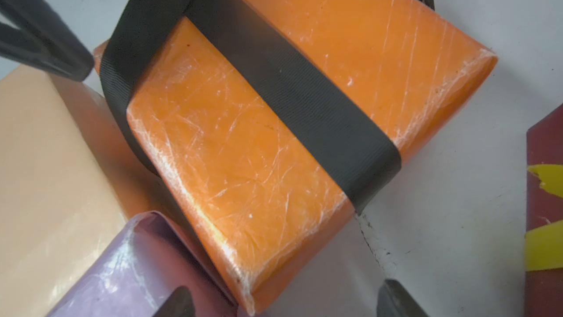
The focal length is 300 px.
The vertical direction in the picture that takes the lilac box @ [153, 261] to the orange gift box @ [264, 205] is up.
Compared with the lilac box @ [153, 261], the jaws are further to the right in the image.
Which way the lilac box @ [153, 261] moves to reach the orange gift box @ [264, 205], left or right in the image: right.
